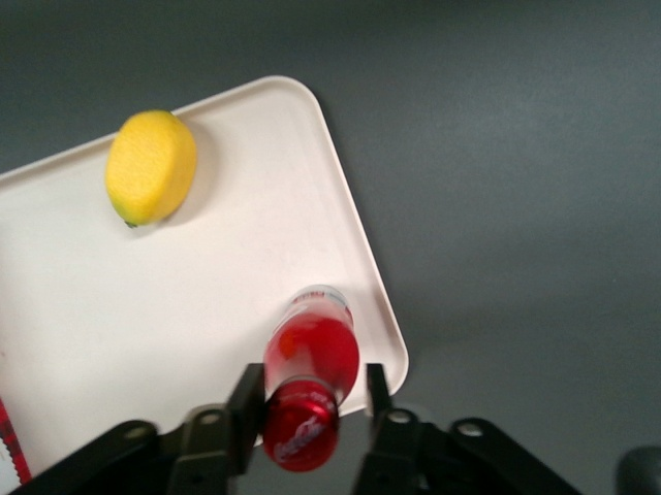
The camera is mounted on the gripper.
Tell me how far into the scene the spot at (x=296, y=195) sits, measured from the camera. -> 30.6 cm
What's the depth of the tray at (x=195, y=309) in this frame? -> 30.9 cm
Which one is closer up, the coke bottle at (x=308, y=382) or the spot at (x=84, y=157)? -> The coke bottle at (x=308, y=382)
